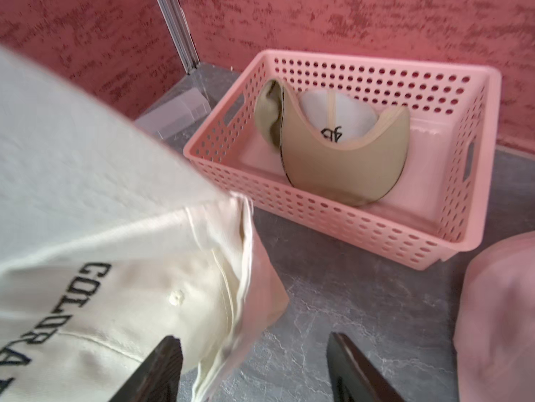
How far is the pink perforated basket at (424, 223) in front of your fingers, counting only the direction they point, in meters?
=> 0.202 m along the approach axis.
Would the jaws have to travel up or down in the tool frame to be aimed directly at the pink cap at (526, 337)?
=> You'd move down.
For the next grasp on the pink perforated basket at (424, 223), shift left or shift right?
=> The pink perforated basket at (424, 223)? right.
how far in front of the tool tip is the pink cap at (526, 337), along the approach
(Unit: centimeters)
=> 6.0 cm ahead.
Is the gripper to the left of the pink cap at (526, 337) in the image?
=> yes
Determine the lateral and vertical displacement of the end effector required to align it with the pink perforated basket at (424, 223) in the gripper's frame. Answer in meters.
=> Move 0.213 m right and 0.060 m down.
